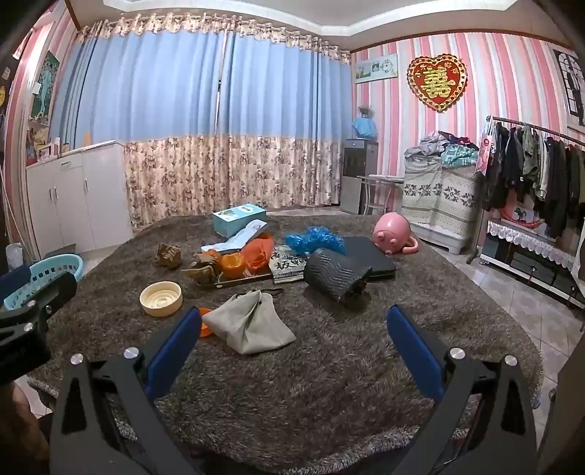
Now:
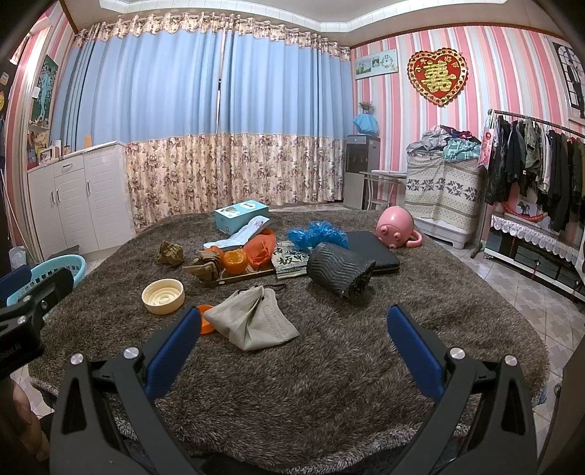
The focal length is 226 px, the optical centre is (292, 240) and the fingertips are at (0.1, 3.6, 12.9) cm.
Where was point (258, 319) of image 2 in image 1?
[255, 323]
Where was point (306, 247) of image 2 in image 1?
[304, 252]
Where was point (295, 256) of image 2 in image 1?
[293, 261]
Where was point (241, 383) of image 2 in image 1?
[239, 385]
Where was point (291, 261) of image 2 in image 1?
[288, 266]
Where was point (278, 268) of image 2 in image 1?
[275, 272]
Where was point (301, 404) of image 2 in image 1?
[298, 407]
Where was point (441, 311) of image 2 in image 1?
[436, 317]
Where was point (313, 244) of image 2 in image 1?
[310, 249]
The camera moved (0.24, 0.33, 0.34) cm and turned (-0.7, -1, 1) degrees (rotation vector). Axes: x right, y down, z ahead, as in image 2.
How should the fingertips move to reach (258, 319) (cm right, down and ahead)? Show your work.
Match in image 1: (255, 323)
Lens distortion: small
Without the rotation = (255, 323) rotated by (0.7, 1, -1) degrees = (261, 320)
Shift in x = 261 − 258 = 3 px, too small to triangulate
Depth ≈ 21.9 cm
Right of the camera ≈ -3.5 cm
Down from the camera ≈ 8.1 cm
Offset = (right, down, depth) − fingertips = (-3.5, 8.1, 21.9) − (0.1, 3.6, 12.9) = (-3.6, 4.5, 9.0) cm
Is that point where the fingertips would close? no
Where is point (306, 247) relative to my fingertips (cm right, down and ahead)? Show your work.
Match in image 1: (304, 252)
Lens distortion: small
Without the rotation = (304, 252) rotated by (0.7, 1, -1) degrees = (308, 249)
Shift in x = 308 − 306 = 2 px, too small to triangulate
Depth ≈ 39.1 cm
Right of the camera = (x − centre x) × depth ÷ focal length = (306 − 292) × 39.1 ÷ 226 = 2.4 cm
Down from the camera = (y − centre y) × depth ÷ focal length = (247 − 240) × 39.1 ÷ 226 = 1.2 cm
Offset = (right, down, depth) − fingertips = (2.4, 1.2, 39.1) − (0.1, 3.6, 12.9) = (2.3, -2.4, 26.2) cm
Is that point where the fingertips would close? no
